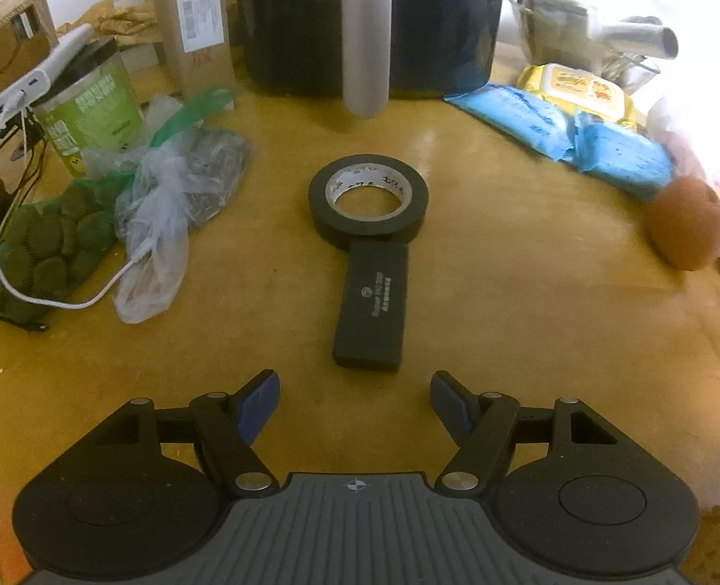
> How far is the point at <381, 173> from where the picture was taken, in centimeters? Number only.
21.9
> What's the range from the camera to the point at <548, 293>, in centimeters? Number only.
19.1
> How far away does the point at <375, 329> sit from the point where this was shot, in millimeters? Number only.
161
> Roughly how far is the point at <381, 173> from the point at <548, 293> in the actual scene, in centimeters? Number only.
13.0
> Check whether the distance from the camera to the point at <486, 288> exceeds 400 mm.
no
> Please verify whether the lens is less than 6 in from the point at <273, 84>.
no
